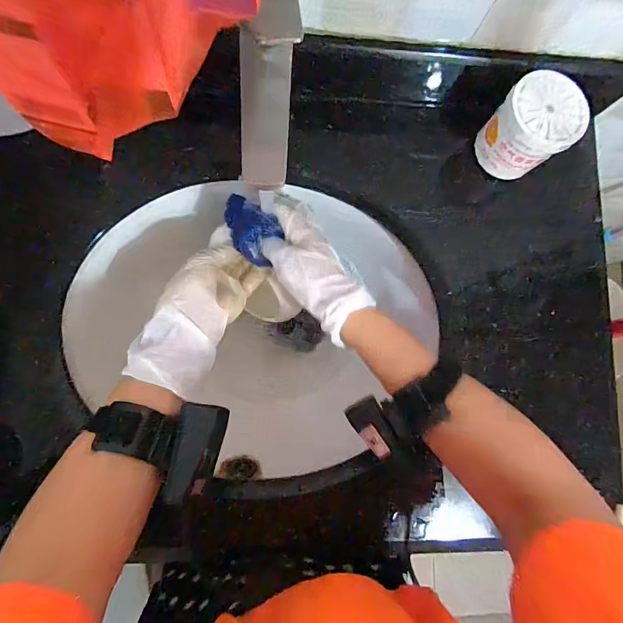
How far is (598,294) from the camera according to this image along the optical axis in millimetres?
432

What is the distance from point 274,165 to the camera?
0.937ft

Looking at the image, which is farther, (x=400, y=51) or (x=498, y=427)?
(x=400, y=51)

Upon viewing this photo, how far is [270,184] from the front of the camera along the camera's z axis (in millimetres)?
289

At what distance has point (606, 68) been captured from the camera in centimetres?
40.9

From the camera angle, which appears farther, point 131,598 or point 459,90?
point 131,598

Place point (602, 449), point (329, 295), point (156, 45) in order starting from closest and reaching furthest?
1. point (156, 45)
2. point (329, 295)
3. point (602, 449)

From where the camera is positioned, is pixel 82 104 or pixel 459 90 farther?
pixel 459 90

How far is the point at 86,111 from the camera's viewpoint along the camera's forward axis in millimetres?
185

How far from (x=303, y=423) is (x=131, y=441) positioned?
0.253 meters

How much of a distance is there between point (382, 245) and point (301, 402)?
9.00 inches

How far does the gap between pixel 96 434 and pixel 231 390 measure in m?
0.216

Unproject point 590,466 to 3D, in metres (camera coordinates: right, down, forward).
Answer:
(0.304, 0.169, 0.417)

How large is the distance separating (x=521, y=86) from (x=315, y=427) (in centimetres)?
43.5

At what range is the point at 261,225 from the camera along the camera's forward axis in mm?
359

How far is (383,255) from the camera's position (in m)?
0.492

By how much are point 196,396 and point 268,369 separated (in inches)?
3.72

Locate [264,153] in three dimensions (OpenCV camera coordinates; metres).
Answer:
(-0.034, -0.117, 0.283)

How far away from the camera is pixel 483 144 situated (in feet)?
1.378

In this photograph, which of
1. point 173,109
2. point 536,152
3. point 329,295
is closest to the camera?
point 173,109

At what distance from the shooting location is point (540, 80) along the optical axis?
36.9cm

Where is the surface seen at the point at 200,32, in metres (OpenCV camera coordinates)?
(-0.057, -0.144, 0.198)

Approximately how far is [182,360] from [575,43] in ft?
1.598
